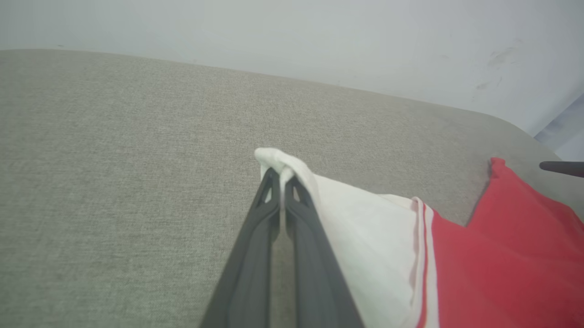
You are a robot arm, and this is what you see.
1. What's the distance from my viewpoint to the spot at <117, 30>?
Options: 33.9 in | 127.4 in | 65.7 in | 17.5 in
17.5 in
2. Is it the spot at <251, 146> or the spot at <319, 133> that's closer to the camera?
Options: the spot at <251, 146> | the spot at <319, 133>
the spot at <251, 146>
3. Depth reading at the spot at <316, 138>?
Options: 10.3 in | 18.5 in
10.3 in
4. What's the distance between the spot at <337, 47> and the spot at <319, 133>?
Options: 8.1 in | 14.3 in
14.3 in
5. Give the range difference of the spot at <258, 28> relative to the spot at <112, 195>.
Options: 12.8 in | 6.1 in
12.8 in
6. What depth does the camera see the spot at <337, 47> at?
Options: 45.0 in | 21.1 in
21.1 in
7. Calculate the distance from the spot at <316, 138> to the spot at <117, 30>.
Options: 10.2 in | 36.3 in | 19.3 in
19.3 in
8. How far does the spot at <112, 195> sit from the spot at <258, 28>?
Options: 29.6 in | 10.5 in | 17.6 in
17.6 in
